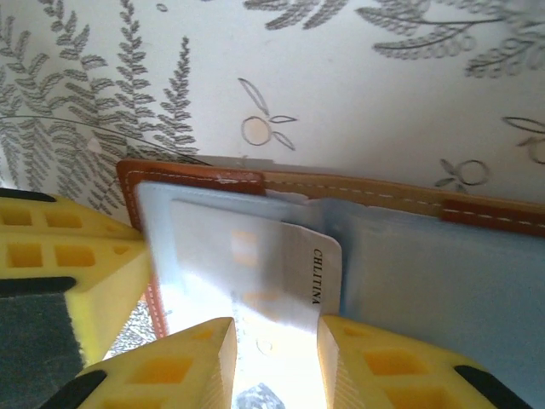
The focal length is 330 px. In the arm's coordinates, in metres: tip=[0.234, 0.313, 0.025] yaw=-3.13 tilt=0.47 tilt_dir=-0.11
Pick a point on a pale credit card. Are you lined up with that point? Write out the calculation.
Pale credit card: at (256, 256)
Spot straight below the gripper: (288, 317)
Error right in the picture ≈ -0.010 m
Error up in the picture ≈ 0.018 m
Picture right, in the arm's axes = (cos(yaw), sin(yaw)) = (cos(-3.13), sin(-3.13)) = (-1.000, -0.012)
Picture up, in the arm's axes = (-sin(yaw), cos(yaw)) = (0.012, -1.000)
Move = error right · picture right + error up · picture up = -0.010 · (-1.000, -0.012) + 0.018 · (0.012, -1.000) = (0.010, -0.018) m
Target = tip + move = (0.234, 0.313) + (0.010, -0.018) = (0.244, 0.295) m
Length of the move = √(0.010² + (-0.018)²) = 0.021 m
Lined up (within 0.02 m)? 0.021 ≥ 0.02, so no
